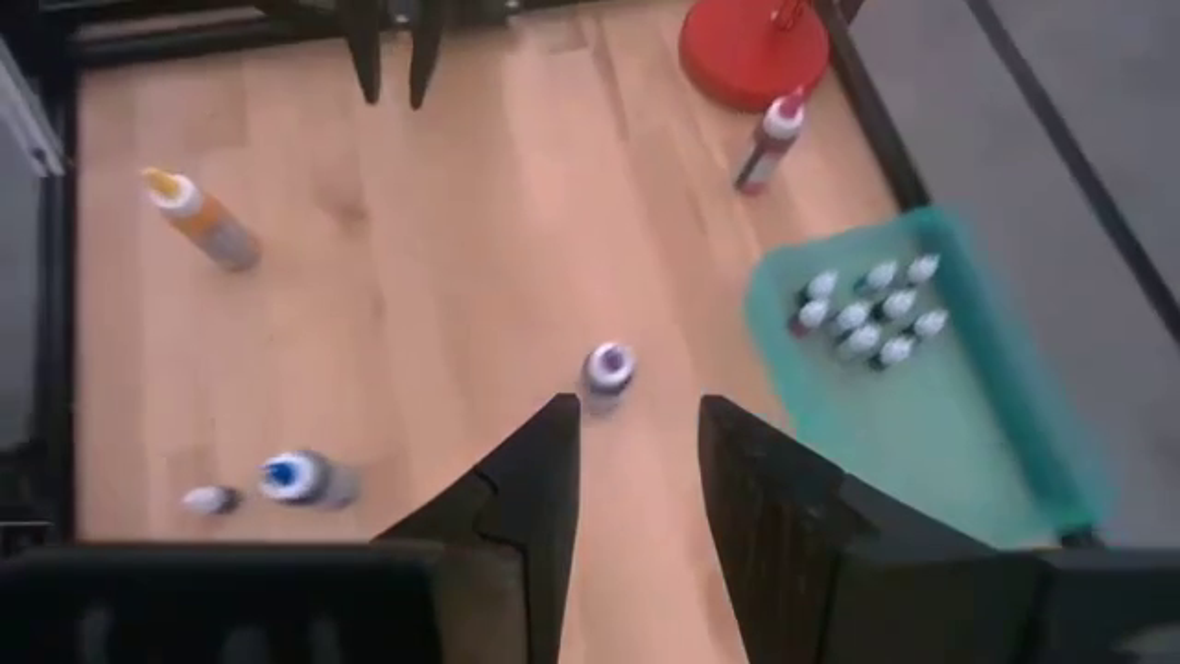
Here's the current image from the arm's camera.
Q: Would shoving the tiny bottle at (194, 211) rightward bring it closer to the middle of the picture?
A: yes
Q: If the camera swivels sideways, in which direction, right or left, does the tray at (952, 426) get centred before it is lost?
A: right
